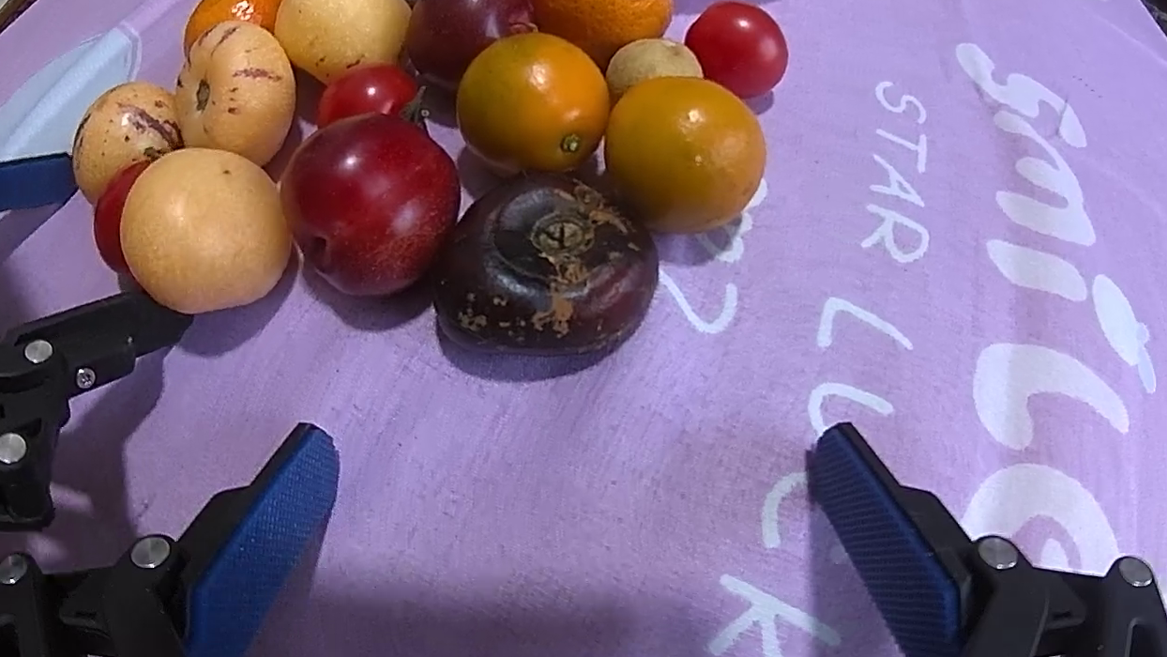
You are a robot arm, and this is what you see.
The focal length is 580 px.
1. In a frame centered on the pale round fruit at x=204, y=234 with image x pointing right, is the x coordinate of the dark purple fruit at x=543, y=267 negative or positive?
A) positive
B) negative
A
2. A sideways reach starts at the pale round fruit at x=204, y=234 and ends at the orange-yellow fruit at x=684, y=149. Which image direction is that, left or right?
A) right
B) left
A
